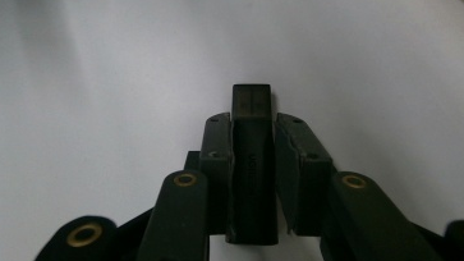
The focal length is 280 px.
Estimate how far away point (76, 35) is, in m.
0.139
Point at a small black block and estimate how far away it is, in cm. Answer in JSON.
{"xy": [252, 154], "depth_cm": 8.8}
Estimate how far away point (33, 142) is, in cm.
12.1
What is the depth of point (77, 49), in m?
0.136
